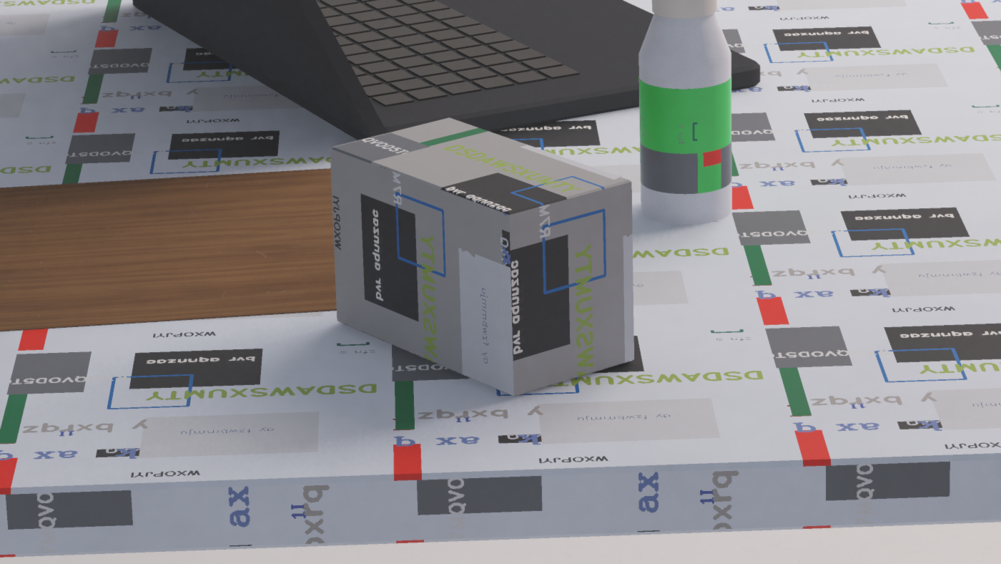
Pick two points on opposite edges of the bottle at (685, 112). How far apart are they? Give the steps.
True size ~ 4.2 cm
Edges: (639, 112), (731, 112)
Apparent size = 731 - 639 = 92 px
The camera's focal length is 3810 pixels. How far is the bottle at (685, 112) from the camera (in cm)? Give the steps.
Depth = focal length * true size / apparent size = 3810 * 4.2 / 92 = 173.9 cm
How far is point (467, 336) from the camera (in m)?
1.580
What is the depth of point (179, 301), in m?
1.686
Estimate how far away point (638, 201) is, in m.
1.807
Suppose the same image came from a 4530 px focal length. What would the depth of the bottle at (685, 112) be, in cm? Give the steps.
Depth = focal length * true size / apparent size = 4530 * 4.2 / 92 = 206.8 cm
